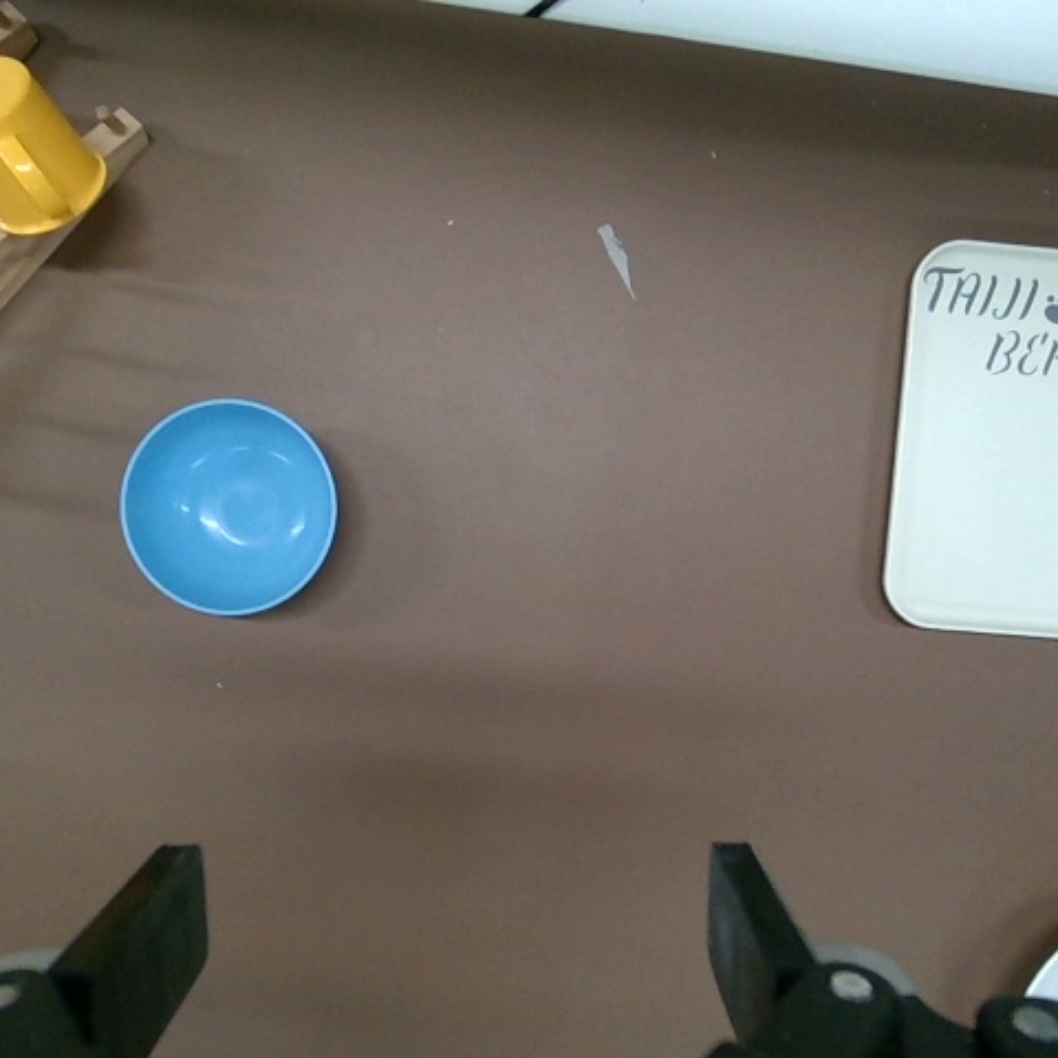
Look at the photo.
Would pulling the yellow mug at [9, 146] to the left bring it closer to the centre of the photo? no
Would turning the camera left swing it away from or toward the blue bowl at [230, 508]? toward
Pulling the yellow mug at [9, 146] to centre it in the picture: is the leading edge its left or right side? right
